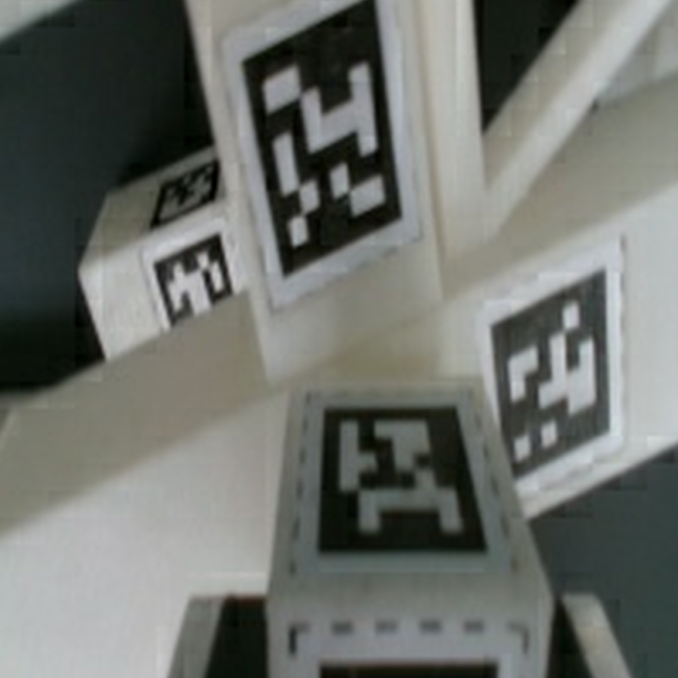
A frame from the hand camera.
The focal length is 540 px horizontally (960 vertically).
Who's closer to the camera, the surface at (86, 649) or the surface at (407, 642)?
the surface at (407, 642)
Who's closer to the camera, the surface at (257, 441) or the surface at (628, 522)?
the surface at (257, 441)
what depth is the surface at (621, 437) at
10.5 centimeters
For this image, determine the depth of the surface at (212, 420).
9.1 centimeters
how far away is the surface at (621, 437) from the surface at (669, 294)
1.8 centimeters
Give me the range from the camera to the surface at (669, 294).
9.6 centimeters
